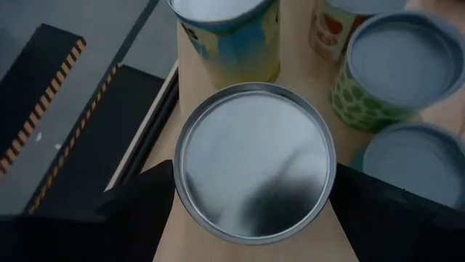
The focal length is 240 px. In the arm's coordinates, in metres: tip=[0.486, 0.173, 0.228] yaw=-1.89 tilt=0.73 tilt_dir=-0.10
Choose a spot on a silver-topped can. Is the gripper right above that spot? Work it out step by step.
Silver-topped can: at (253, 164)
Where the gripper would land: (255, 174)
Gap right in the image ≈ 0.002 m
Gap up in the image ≈ 0.002 m
Image right, in the arm's axes = (cos(yaw), sin(yaw)) = (cos(-1.89), sin(-1.89)) = (-0.314, -0.949)
Image up, in the arm's axes = (-sin(yaw), cos(yaw)) = (0.949, -0.314)
Move = gap right · image right + gap up · image up = 0.002 · (-0.314, -0.949) + 0.002 · (0.949, -0.314) = (0.001, -0.003) m
Target = tip + move = (0.486, 0.173) + (0.001, -0.003) = (0.487, 0.170) m
Length of the move = √(0.001² + (-0.003)²) = 0.003 m
Lined up (within 0.02 m)? 0.003 < 0.02, so yes
